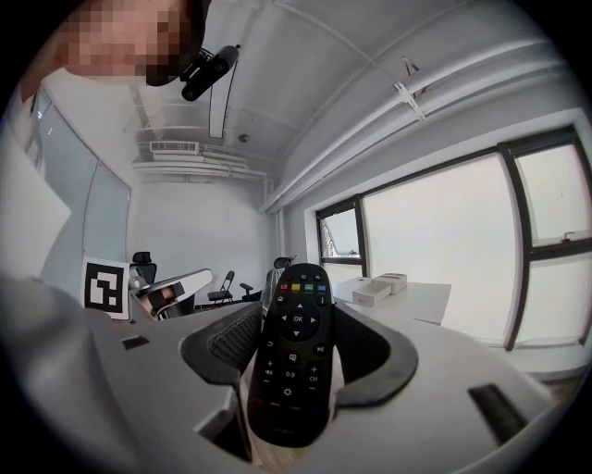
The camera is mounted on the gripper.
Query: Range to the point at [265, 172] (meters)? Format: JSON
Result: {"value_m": 2.76}
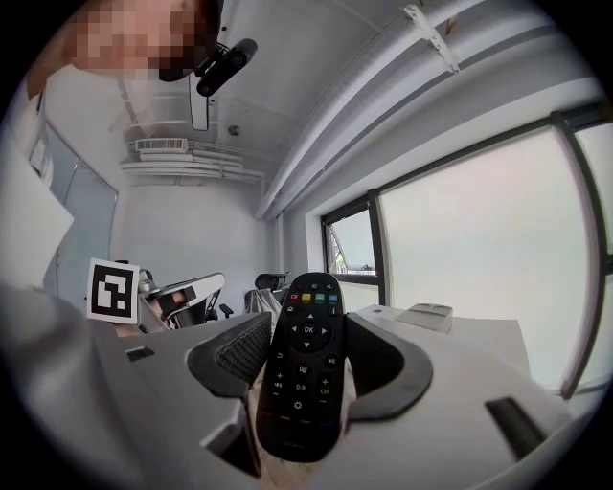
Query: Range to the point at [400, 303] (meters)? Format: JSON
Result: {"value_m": 1.12}
